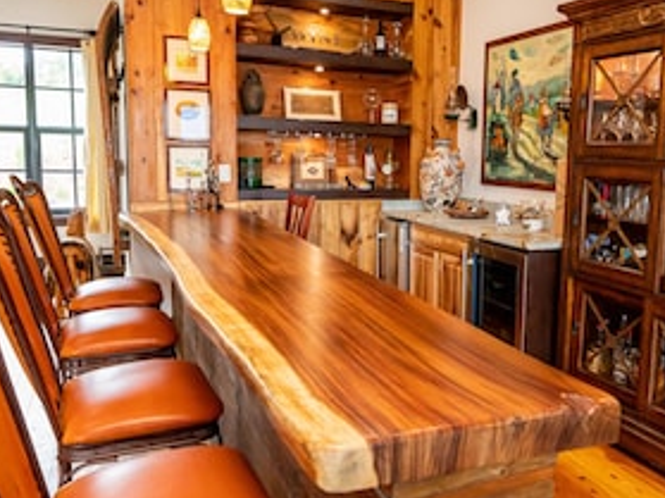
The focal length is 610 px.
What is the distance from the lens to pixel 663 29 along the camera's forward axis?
2248 millimetres

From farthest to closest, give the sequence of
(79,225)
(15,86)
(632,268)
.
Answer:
(15,86) → (79,225) → (632,268)

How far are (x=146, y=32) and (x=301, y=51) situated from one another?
0.99 meters

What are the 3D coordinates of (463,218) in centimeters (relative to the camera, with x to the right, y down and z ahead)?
(93, -22, 409)

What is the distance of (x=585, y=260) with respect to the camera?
276 cm

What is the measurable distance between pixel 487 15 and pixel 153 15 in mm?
2280

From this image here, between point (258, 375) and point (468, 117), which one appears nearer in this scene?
point (258, 375)

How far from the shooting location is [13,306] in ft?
5.36

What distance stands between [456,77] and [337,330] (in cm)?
389

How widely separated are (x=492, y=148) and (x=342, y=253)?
4.52 feet

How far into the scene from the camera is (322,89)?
15.4 ft

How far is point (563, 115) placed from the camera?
11.7 feet

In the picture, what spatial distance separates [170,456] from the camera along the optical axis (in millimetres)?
1348

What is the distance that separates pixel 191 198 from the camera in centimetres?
397

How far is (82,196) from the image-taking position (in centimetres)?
717

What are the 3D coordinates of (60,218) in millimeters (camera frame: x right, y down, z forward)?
(-2798, -347, 6990)

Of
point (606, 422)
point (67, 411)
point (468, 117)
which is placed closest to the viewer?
point (606, 422)

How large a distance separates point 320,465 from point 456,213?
3.61 meters

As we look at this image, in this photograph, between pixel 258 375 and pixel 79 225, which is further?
pixel 79 225

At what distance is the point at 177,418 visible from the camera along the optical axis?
1637 millimetres

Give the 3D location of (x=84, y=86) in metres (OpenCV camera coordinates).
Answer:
(-2.54, -1.73, 6.86)

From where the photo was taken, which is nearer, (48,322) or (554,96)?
(48,322)

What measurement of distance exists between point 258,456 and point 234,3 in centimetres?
207
